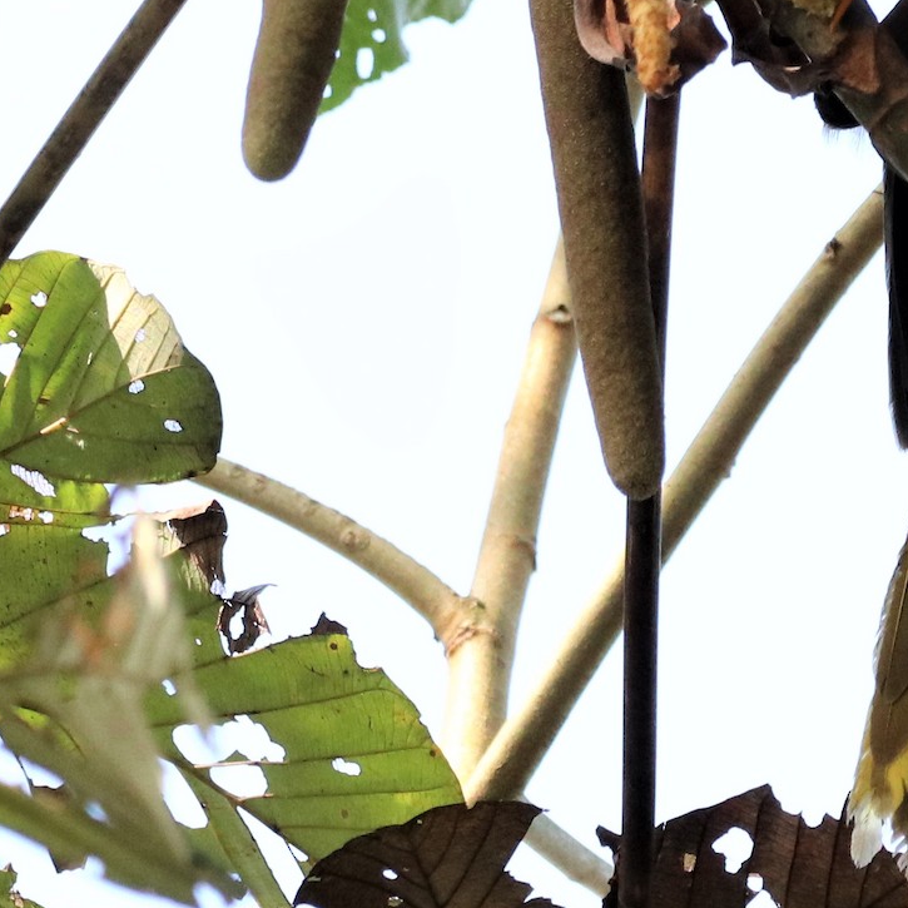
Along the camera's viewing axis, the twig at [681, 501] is 0.818 metres out.
